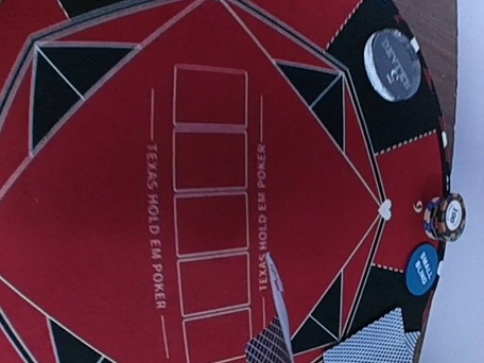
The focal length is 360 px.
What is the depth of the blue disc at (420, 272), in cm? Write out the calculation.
True size ≈ 5.0 cm
Edge pixels: (416, 295), (427, 243)
Apparent size = √((427 − 416)² + (295 − 243)²) = 53 px
Depth = focal length × true size / apparent size = 360 × 5.0 / 53 = 34.0 cm
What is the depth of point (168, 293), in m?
0.198
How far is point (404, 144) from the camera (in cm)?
29.2
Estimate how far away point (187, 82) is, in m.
0.189
